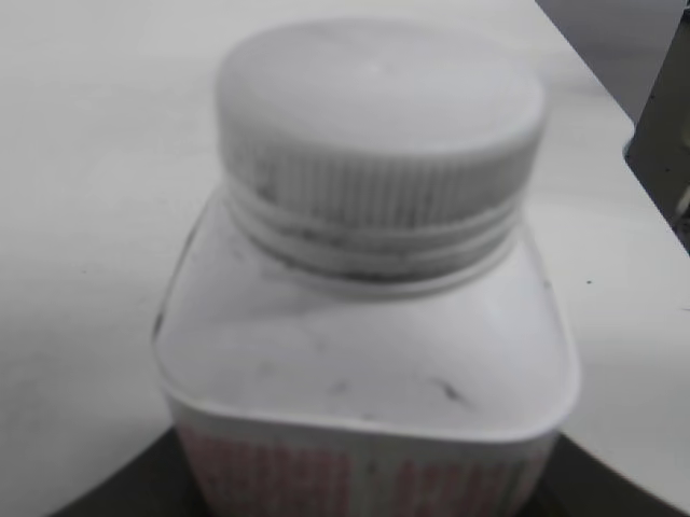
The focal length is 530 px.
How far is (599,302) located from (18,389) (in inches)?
7.78

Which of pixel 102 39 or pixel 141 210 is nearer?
pixel 141 210

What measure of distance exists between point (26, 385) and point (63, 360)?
1.0 cm

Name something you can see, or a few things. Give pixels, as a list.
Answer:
- bottle (367,367)

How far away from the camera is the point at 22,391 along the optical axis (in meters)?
0.13

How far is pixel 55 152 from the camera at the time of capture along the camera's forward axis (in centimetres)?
20.4

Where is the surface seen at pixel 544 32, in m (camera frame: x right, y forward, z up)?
(0.176, 0.476, 0.188)

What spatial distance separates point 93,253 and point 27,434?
62 mm

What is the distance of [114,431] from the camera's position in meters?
0.13

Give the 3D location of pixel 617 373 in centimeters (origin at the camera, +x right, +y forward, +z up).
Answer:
(9.3, 18.4, -4.5)

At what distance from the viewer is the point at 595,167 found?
0.30 meters

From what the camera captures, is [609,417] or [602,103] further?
[602,103]

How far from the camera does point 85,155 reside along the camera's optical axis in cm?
20.6

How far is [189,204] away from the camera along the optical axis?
7.82 inches

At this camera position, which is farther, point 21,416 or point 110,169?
point 110,169

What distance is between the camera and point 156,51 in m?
0.28

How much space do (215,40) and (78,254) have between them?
0.19 meters

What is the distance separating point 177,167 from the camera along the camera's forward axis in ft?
0.70
